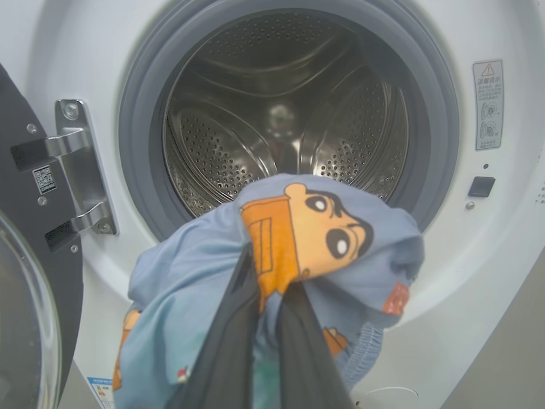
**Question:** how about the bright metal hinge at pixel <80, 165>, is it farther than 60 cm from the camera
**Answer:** nope

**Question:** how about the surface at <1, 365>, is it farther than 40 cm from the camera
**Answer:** nope

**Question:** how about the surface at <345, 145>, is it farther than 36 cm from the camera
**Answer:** yep

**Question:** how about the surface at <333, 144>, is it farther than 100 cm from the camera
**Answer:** nope

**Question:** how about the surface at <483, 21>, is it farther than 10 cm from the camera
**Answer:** yep

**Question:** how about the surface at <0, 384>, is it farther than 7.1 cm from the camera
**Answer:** yep

